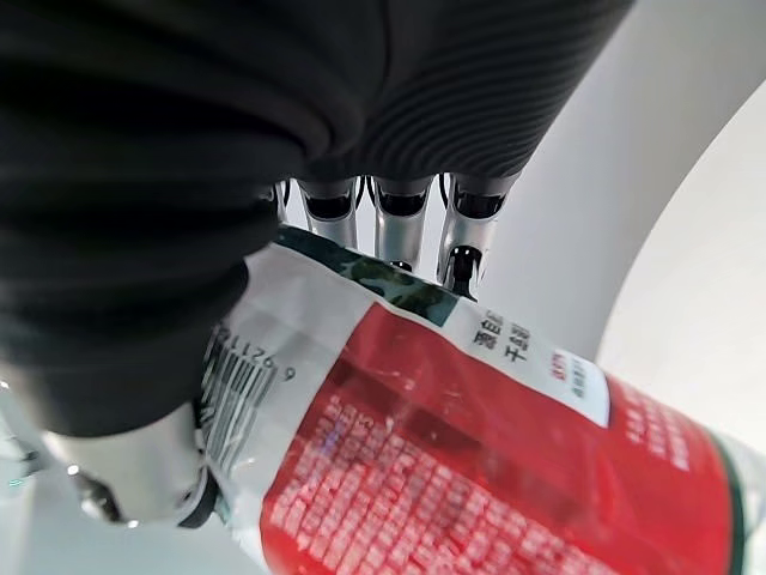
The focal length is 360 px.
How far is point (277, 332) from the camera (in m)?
0.08
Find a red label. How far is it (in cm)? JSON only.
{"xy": [479, 479], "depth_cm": 6.6}
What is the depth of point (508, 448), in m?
0.07
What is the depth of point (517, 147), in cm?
7.6
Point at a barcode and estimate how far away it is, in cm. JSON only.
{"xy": [238, 377], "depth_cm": 7.4}
